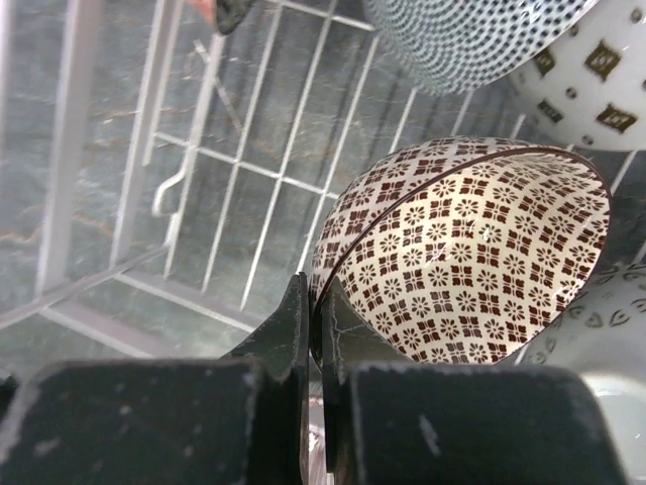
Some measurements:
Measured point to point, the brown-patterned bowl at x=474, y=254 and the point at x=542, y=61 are 7.8cm apart.
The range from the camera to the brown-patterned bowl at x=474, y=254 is 17.2cm.
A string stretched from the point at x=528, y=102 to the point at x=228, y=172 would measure 18.5cm.
